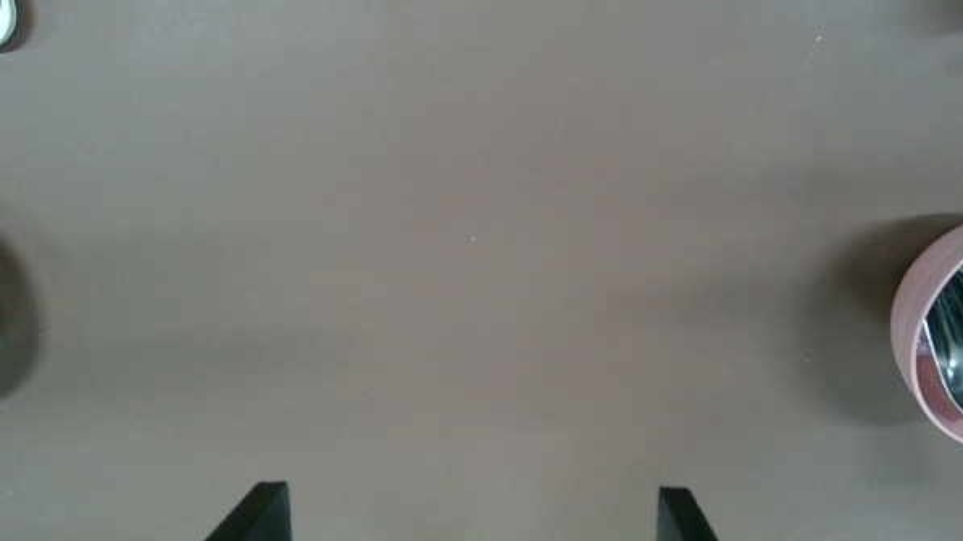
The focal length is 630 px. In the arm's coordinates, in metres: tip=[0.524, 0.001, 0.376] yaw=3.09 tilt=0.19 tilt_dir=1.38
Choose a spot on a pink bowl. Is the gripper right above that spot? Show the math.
Pink bowl: pixel (926, 278)
Where the gripper would land: (513, 211)
Offset right in the picture ≈ 0.311 m
Offset up in the picture ≈ -0.040 m
Picture right, in the arm's axes = (cos(yaw), sin(yaw)) = (cos(3.09), sin(3.09)) = (-0.999, 0.052)
Picture up, in the arm's axes = (-sin(yaw), cos(yaw)) = (-0.052, -0.999)
Move = offset right × picture right + offset up × picture up = 0.311 × (-0.999, 0.052) + (-0.040) × (-0.052, -0.999) = (-0.309, 0.056) m
Target = tip + move = (0.524, 0.001) + (-0.309, 0.056) = (0.215, 0.057) m
Length of the move = √((-0.309)² + 0.056²) = 0.314 m
Lined up (within 0.02 m)? 0.314 ≥ 0.02, so no
